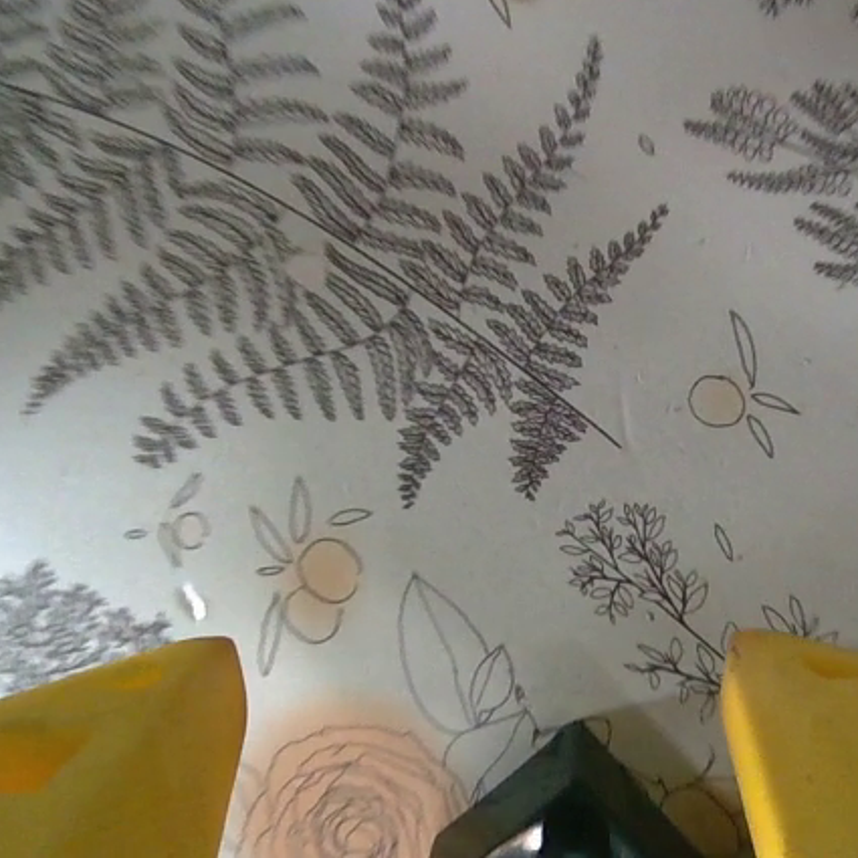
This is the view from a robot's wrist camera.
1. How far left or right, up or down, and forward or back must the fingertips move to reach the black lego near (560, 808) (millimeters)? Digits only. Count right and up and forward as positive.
(10, -26, 1)
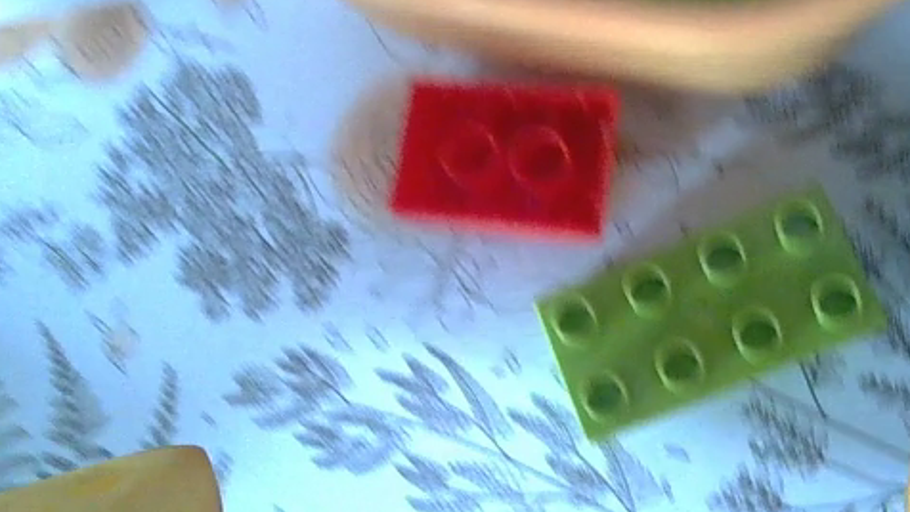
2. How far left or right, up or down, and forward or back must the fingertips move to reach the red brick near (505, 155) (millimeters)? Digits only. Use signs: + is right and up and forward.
(-11, 11, 82)
